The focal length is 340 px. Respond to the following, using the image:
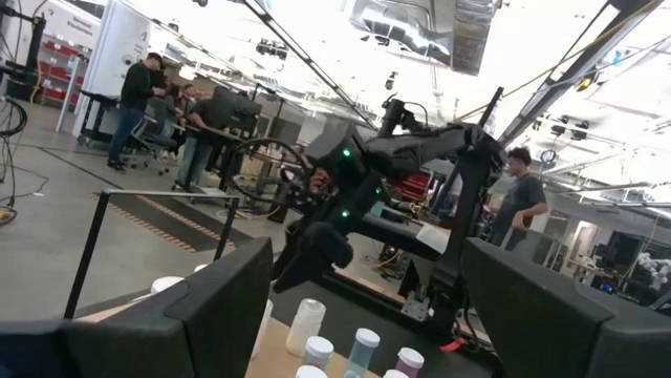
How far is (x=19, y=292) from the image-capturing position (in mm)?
1447

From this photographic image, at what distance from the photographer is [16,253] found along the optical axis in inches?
66.44

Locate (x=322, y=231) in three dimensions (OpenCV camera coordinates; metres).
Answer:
(-0.018, 0.045, 0.388)

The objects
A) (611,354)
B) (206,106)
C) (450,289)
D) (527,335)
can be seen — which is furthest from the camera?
(206,106)

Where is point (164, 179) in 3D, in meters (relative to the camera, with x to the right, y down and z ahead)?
(-1.861, -0.139, 3.605)

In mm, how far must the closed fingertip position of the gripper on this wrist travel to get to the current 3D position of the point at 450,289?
650

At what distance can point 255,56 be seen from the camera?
4.487 m

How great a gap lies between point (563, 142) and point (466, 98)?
127.4 cm

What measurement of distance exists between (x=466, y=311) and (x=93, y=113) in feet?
13.917

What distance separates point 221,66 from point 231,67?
12.7cm

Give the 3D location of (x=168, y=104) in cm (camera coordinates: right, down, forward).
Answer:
(-171.9, -88.3, 340.6)

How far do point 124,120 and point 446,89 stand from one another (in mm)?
3558

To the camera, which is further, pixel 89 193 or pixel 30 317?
pixel 89 193

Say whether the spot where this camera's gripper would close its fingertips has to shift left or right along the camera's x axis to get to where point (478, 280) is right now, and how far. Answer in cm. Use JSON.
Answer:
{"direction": "right", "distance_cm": 2.9}

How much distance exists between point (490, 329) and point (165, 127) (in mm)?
3922

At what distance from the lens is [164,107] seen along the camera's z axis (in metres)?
3.416

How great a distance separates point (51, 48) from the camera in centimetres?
341.2

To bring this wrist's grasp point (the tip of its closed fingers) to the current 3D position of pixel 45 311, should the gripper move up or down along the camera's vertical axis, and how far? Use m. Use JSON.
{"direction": "down", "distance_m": 0.477}

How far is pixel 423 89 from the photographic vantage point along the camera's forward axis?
164.84 inches

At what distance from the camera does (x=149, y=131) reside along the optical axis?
348.5 cm

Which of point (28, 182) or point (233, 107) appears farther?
point (233, 107)

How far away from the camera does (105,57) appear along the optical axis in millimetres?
3495

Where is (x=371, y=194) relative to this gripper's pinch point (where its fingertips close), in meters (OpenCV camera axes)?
(0.030, -0.016, 0.302)

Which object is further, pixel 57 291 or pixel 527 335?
pixel 57 291

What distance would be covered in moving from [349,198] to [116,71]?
165.44 inches

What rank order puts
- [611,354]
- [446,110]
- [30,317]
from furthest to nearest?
1. [446,110]
2. [30,317]
3. [611,354]

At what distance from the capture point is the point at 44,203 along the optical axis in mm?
2263
